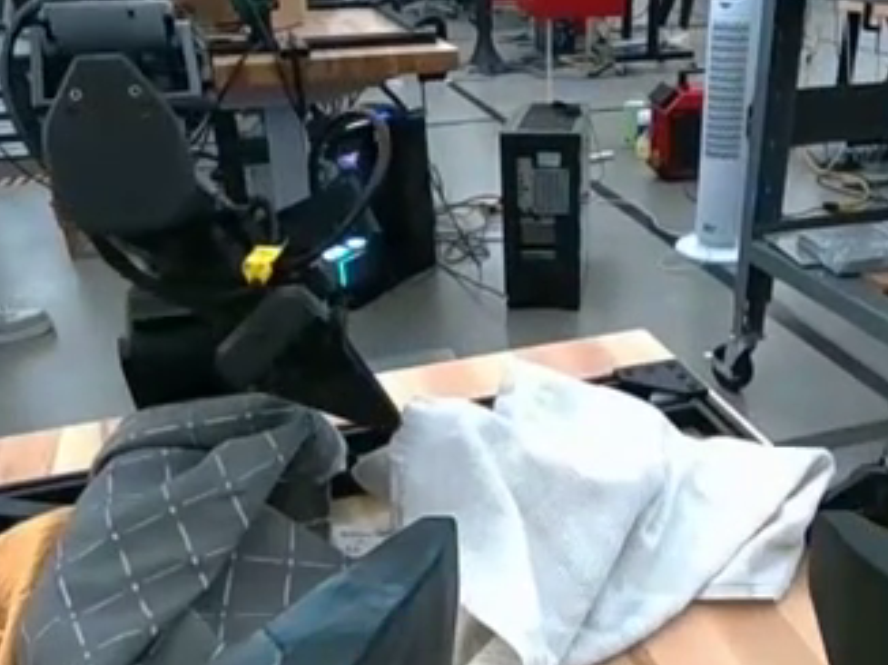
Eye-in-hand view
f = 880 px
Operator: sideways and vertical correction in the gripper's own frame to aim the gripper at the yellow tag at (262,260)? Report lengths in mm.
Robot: Left: 160 mm; down: 31 mm.
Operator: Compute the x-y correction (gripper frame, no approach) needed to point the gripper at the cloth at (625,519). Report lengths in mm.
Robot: Right: 31 mm; down: 189 mm.
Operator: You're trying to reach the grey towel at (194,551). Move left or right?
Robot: Left.
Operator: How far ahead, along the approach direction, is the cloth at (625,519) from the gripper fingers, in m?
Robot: 0.371 m.
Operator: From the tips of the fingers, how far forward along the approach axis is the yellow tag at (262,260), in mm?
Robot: 352 mm.
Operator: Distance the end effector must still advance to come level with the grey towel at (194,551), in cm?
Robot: 31.1 cm.
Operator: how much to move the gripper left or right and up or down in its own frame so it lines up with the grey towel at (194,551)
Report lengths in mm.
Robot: Left: 200 mm; down: 177 mm.
